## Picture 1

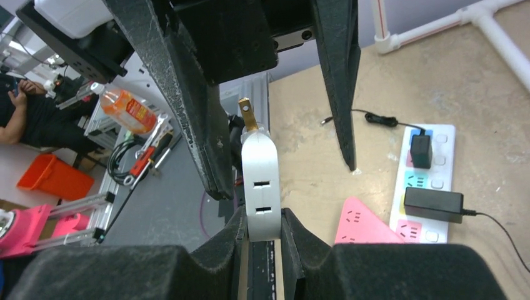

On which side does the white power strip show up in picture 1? Right.
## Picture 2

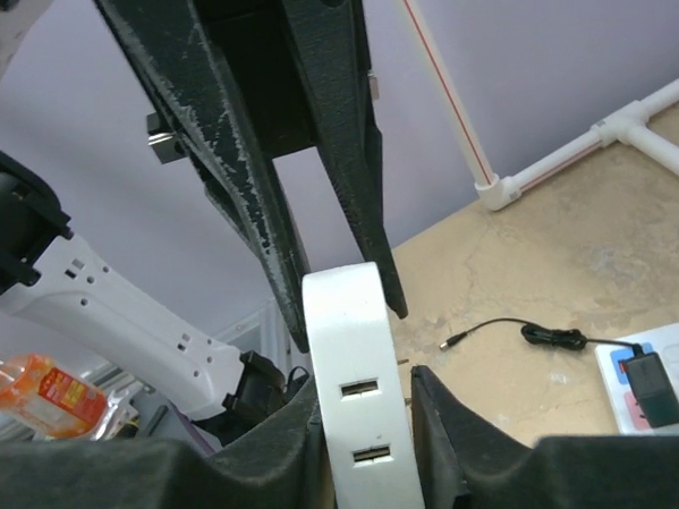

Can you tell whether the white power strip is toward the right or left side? Right.
